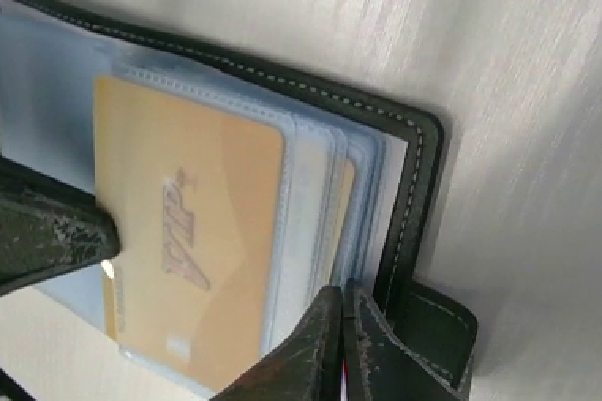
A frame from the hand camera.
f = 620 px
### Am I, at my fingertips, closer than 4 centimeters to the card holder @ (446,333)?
yes

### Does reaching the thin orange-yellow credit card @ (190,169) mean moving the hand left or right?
left

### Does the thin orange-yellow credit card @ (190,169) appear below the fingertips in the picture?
no

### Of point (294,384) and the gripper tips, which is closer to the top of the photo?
the gripper tips

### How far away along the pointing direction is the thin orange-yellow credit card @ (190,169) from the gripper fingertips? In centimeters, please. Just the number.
2.6

